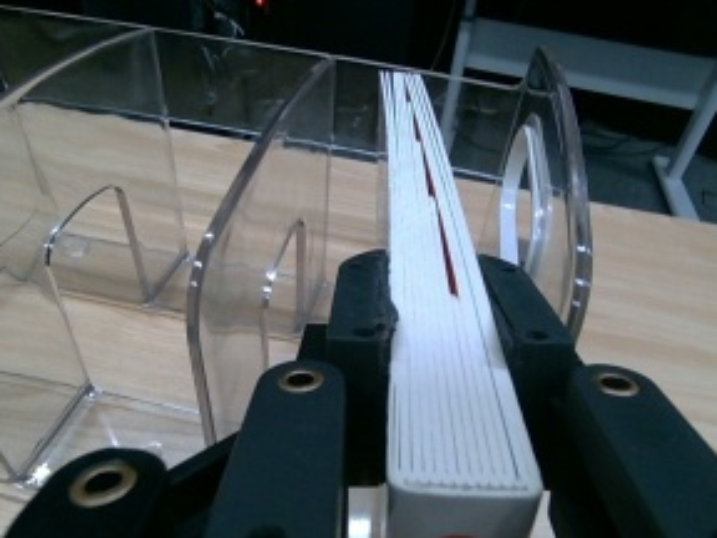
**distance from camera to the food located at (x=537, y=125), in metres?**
not in view

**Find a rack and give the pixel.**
(x=43, y=245)

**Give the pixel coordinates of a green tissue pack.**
can't see any green tissue pack

